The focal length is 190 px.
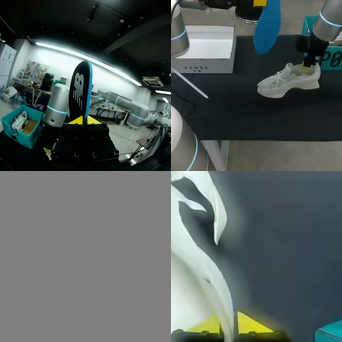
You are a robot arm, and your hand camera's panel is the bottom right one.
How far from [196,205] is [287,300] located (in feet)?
0.633

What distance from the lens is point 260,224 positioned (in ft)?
0.898

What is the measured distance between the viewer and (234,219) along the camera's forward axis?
0.268 metres

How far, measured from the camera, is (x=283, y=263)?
0.270m

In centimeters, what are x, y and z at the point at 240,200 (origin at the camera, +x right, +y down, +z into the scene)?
(-2.4, -8.5, 27.4)

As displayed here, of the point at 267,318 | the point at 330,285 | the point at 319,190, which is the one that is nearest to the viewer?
the point at 267,318

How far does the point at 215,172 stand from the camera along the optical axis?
275 millimetres

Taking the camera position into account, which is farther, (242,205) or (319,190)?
(319,190)

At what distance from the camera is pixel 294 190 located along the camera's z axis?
29.4 centimetres

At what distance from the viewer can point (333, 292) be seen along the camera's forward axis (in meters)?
0.278

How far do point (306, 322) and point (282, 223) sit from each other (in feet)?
0.506

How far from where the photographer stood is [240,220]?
0.269m

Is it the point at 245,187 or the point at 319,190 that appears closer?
the point at 245,187

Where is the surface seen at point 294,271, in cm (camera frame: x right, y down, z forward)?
(5.5, 2.3, 27.1)

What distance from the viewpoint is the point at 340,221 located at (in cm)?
30.1

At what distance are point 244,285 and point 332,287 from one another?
14.1 centimetres

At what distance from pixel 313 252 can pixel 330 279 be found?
52mm

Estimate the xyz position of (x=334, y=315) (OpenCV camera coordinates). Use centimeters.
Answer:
(12.8, 9.5, 27.2)

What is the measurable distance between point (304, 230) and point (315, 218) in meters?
0.031

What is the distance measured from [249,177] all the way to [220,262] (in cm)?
14.4

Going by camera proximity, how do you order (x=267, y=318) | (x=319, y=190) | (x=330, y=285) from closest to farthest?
(x=267, y=318) < (x=330, y=285) < (x=319, y=190)

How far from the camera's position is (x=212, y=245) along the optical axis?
0.257 metres

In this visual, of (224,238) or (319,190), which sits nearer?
(224,238)
